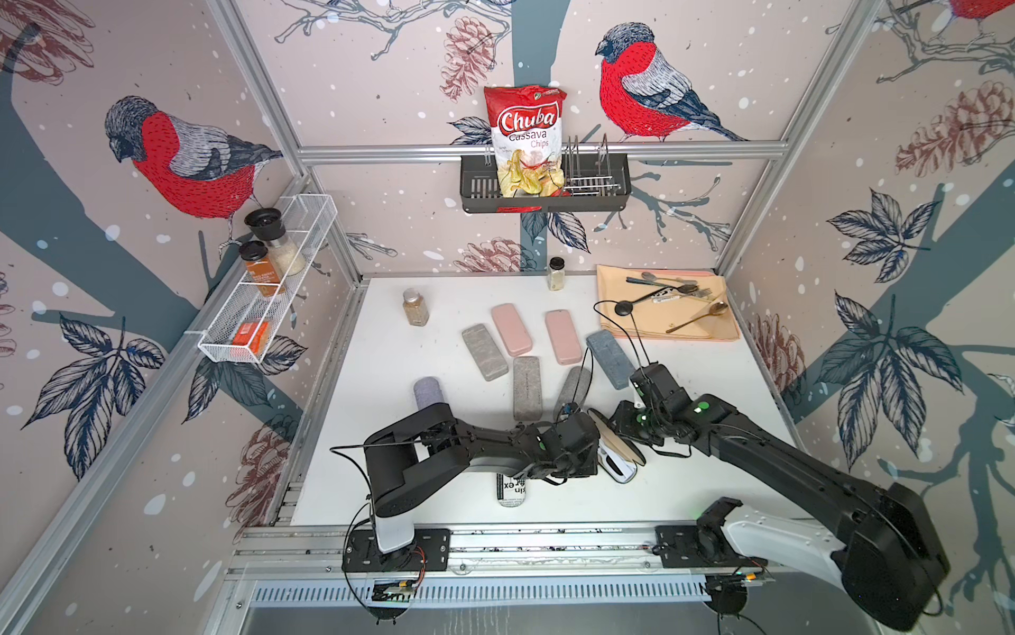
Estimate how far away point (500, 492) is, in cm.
79.3
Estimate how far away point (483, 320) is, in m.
1.115
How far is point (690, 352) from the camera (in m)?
1.052
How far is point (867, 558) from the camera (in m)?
0.403
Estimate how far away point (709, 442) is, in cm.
56.6
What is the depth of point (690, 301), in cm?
115.1
